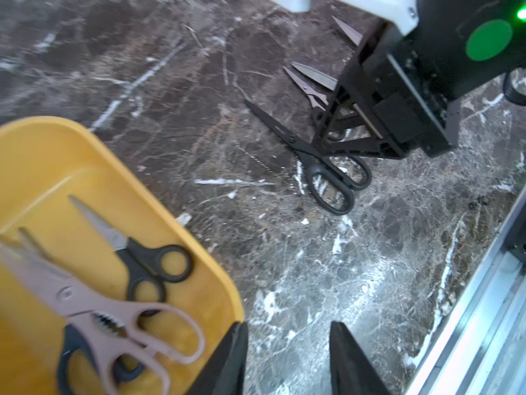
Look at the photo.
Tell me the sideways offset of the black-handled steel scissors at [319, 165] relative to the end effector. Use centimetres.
3.5 centimetres to the right.
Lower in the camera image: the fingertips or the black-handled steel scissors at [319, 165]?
The fingertips.
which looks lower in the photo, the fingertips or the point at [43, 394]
The point at [43, 394].
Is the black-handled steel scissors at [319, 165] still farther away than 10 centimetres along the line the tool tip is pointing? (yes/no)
Yes.
